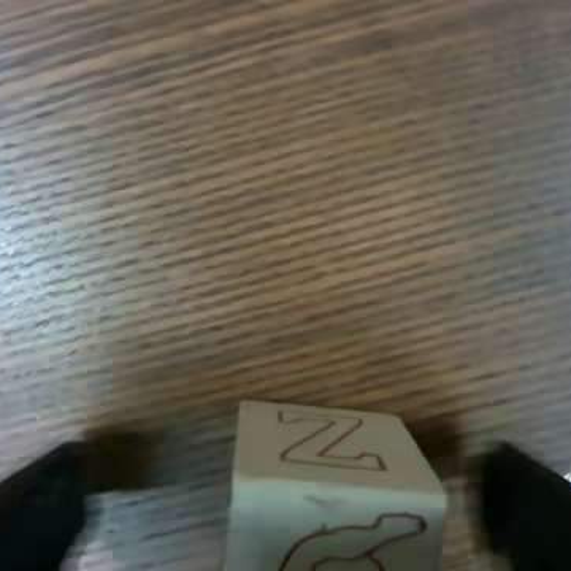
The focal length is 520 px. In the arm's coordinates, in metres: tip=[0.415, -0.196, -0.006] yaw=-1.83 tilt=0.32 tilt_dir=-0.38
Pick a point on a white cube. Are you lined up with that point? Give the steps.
White cube: pixel (338, 498)
Where the gripper would land: (287, 469)
Gap right in the image ≈ 0.006 m
Gap up in the image ≈ 0.007 m, ignoring height (the point only appears below the landing spot because of the viewpoint)
Image right, in the arm's axes = (cos(yaw), sin(yaw)) = (cos(-1.83), sin(-1.83)) = (-0.256, -0.967)
Image up, in the arm's axes = (-sin(yaw), cos(yaw)) = (0.967, -0.256)
Move = gap right × image right + gap up × image up = 0.006 × (-0.256, -0.967) + 0.007 × (0.967, -0.256) = (0.005, -0.008) m
New position = tip + move = (0.415, -0.196) + (0.005, -0.008) = (0.420, -0.204) m
Distance to move = √(0.005² + (-0.008)²) = 0.009 m
Lined up (within 0.02 m)? 0.009 < 0.02, so yes
